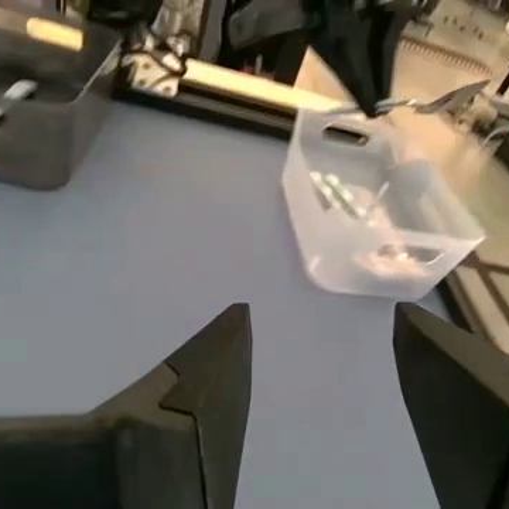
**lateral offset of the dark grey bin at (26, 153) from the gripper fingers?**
Left: 20.3 cm.

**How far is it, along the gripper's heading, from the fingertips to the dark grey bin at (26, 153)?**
26.2 cm.

